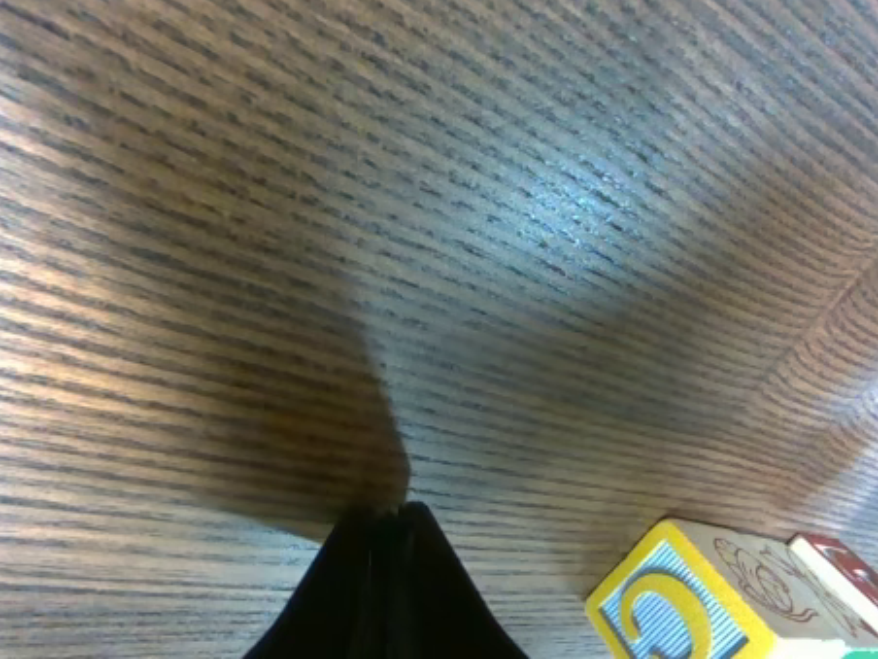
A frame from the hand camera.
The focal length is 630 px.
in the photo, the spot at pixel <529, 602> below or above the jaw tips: below
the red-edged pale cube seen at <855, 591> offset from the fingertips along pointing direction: 3 cm
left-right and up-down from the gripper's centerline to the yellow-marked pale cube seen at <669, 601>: 5 cm to the right, 3 cm down
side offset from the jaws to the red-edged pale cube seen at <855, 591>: 11 cm to the right
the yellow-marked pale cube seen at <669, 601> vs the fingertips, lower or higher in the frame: lower
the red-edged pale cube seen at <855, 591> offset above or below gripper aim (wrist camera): 5 cm down
